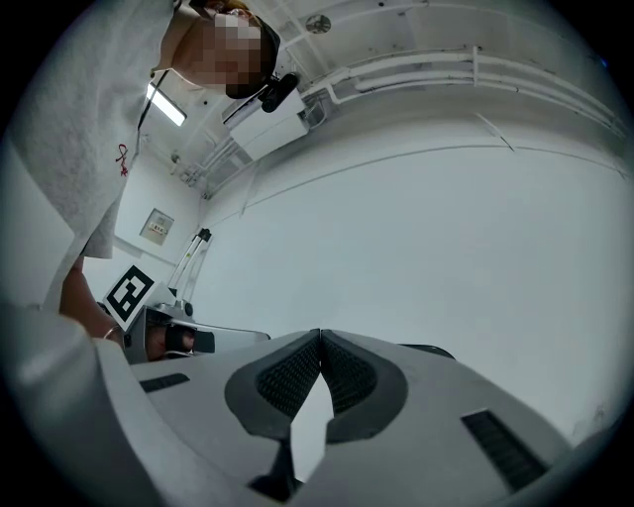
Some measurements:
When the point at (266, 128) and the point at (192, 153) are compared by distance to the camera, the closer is the point at (266, 128).
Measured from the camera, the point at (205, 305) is one hundred thirteen centimetres away.
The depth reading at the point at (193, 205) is two hundred thirty-one centimetres.
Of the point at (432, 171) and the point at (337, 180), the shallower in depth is the point at (432, 171).
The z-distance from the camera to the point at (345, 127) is one hundred forty-six centimetres.
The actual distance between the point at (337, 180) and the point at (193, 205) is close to two hundred eighty-seven centimetres.
